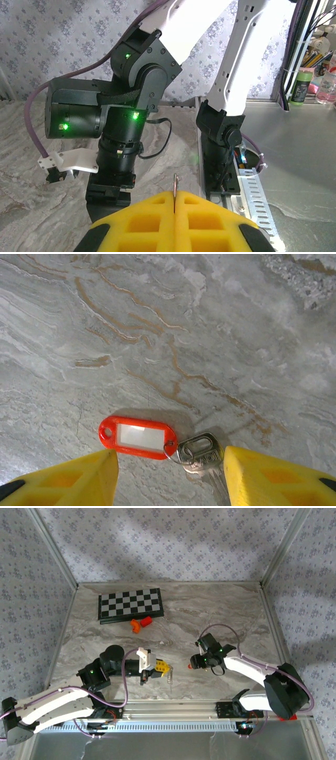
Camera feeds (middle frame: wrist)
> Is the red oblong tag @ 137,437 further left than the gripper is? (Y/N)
Y
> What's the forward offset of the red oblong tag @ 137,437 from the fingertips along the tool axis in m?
around 0.025 meters
